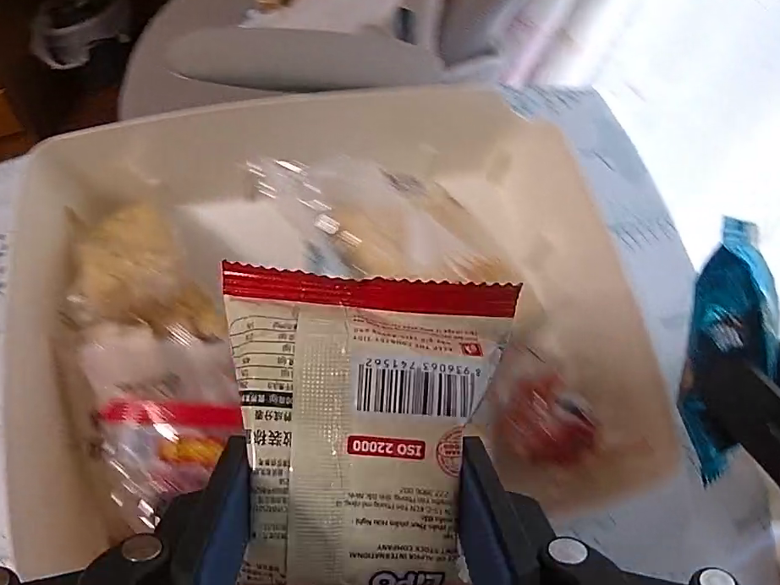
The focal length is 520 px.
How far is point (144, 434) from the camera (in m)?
0.208
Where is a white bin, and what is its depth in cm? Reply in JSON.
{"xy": [34, 340], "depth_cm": 24.2}
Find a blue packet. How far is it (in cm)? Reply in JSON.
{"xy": [732, 331], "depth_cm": 10.7}
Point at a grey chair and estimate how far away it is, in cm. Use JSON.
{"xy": [283, 44], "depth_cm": 36.8}
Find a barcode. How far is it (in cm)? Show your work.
Position in the image: (415, 391)
Opposite edges: (357, 387), (473, 394)
Size in pixels = √((473 − 357)² + (394 − 387)²) = 116 px
Physical size ≈ 2.5 cm
Distance = focal length × physical size / size in pixels = 520 × 2.5 / 116 = 11.2 cm
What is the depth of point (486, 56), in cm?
48.9
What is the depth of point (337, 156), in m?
0.308
